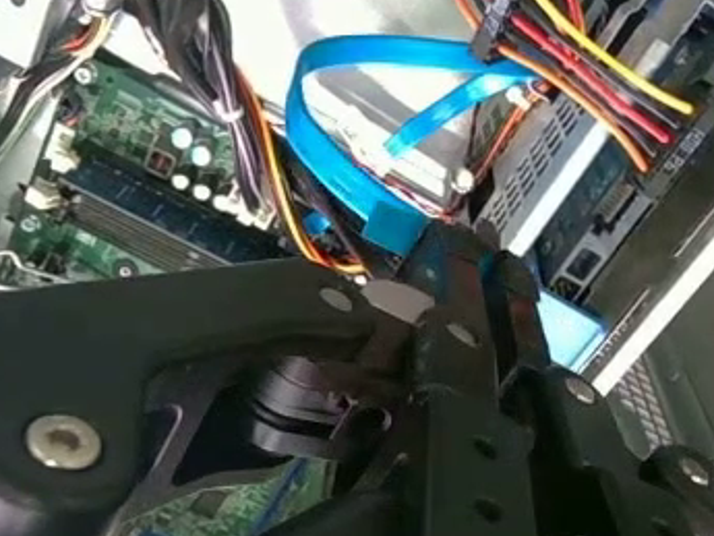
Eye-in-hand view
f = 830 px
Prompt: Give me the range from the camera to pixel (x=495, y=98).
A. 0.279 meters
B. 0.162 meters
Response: A

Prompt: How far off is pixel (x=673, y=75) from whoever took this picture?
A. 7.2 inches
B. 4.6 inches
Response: A

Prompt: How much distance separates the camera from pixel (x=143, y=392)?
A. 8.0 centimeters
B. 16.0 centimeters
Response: A

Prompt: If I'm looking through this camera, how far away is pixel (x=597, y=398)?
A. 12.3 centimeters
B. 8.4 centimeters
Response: A

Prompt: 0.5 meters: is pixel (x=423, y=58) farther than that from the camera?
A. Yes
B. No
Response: B

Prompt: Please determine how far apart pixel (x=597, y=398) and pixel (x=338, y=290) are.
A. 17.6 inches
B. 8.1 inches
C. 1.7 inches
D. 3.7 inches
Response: C

